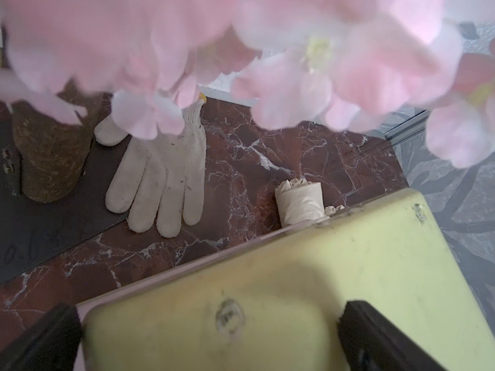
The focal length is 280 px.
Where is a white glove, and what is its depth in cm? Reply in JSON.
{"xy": [159, 176], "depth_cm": 34.5}
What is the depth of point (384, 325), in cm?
7.8
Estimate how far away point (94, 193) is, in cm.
30.1
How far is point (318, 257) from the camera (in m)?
0.103
